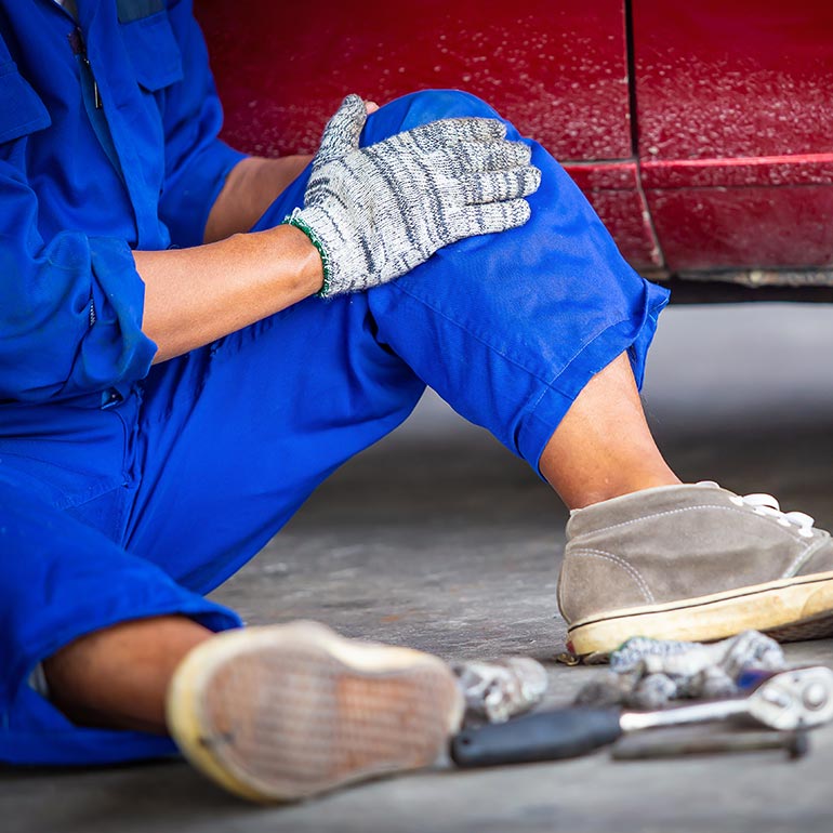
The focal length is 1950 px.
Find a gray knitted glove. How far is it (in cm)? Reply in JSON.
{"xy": [409, 195], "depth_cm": 167.0}
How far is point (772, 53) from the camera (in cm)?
200.8
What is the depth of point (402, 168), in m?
1.685
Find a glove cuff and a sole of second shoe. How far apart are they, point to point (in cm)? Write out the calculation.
Glove cuff: at (318, 246), depth ≈ 165.4 cm
Sole of second shoe: at (307, 711), depth ≈ 128.9 cm
Gap across the image ≈ 33.9 cm
Depth gap = 165.4 - 128.9 = 36.5 cm
Straight-line distance = sqrt(gap across the image^2 + depth gap^2) = sqrt(33.9^2 + 36.5^2) = 49.8 cm
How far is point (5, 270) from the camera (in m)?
1.536
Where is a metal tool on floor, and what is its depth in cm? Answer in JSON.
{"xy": [710, 744], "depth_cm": 136.4}
